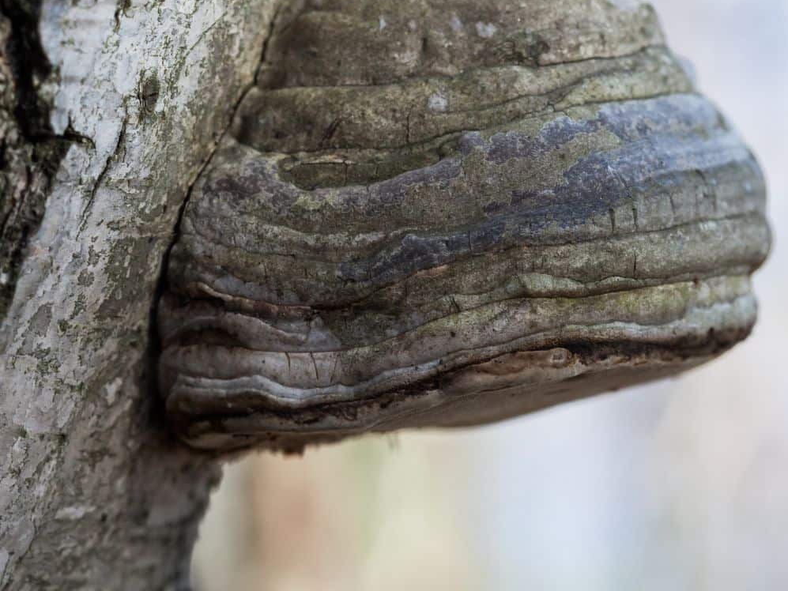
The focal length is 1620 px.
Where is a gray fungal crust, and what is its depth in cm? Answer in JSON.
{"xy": [452, 188], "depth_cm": 33.6}
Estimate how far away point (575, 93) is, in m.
0.35
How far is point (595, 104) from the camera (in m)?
0.35
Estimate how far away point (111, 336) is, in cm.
34.9
